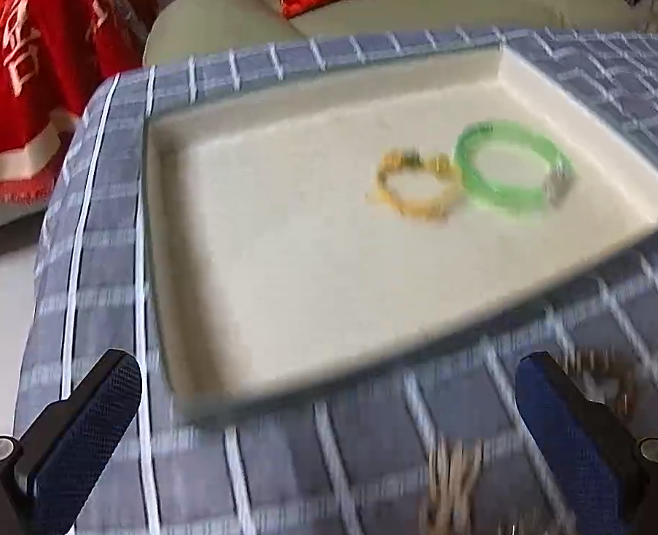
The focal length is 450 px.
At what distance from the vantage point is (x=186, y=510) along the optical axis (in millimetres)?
156

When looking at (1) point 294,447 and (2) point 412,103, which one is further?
(2) point 412,103

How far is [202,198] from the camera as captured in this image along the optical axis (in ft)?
0.855

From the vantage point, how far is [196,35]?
0.587m

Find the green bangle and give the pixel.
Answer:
(512,168)

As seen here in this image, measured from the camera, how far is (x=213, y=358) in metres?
0.195

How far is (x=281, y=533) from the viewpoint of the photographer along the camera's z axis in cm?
15.0

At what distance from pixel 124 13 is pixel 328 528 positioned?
0.831m

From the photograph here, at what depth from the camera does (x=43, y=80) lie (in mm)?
627

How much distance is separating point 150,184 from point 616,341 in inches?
10.28

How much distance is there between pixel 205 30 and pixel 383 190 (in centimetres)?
51.7

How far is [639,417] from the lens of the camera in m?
0.162

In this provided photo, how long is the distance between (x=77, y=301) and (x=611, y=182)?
0.337m

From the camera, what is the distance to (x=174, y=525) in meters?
0.152

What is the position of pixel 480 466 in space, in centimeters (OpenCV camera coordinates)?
(6.0, 8.1, 16.1)

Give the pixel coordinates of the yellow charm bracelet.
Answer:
[414, 186]

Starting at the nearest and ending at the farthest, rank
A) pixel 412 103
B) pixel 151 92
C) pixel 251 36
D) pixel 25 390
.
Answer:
pixel 25 390 → pixel 412 103 → pixel 151 92 → pixel 251 36

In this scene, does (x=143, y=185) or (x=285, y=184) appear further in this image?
(x=285, y=184)

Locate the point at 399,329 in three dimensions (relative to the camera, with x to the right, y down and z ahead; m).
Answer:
(0.032, 0.028, 0.201)
